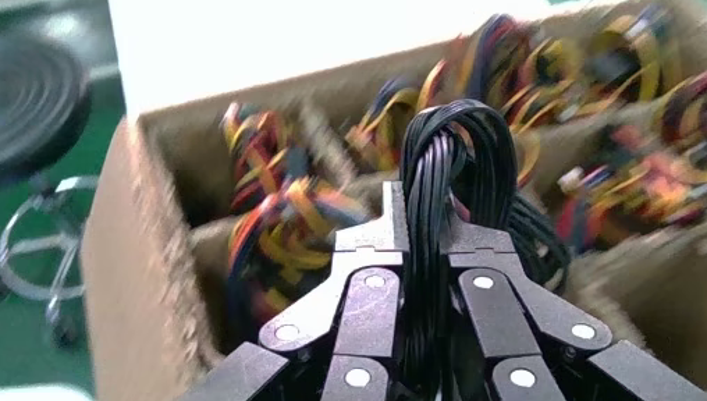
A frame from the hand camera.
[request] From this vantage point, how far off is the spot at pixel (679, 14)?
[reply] 408 mm
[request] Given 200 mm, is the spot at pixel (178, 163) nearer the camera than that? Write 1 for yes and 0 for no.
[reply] 0
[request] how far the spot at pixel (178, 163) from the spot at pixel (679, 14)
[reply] 348 mm
